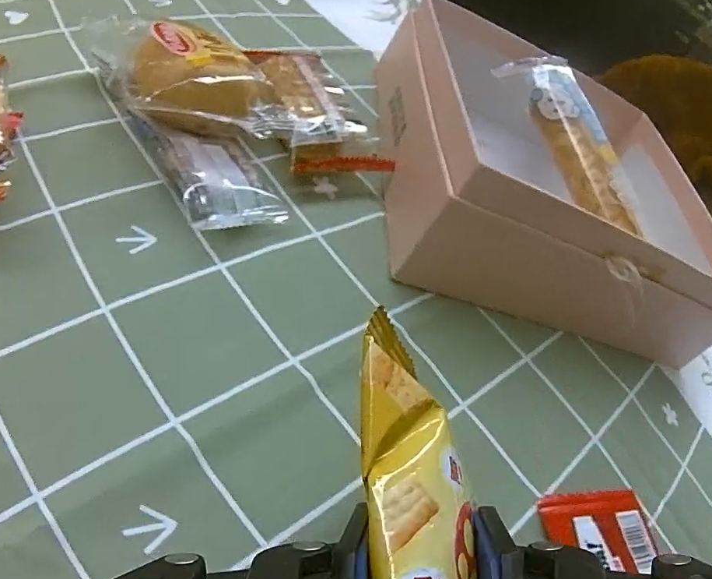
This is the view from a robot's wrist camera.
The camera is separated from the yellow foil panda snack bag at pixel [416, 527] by 113 mm.
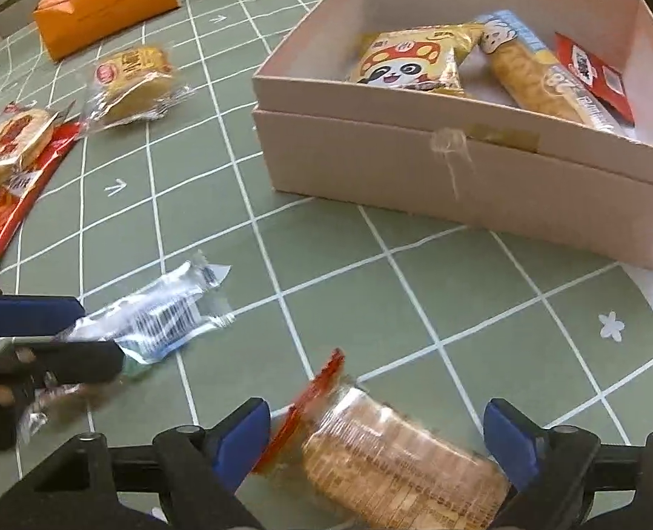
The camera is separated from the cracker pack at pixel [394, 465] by 111 mm.
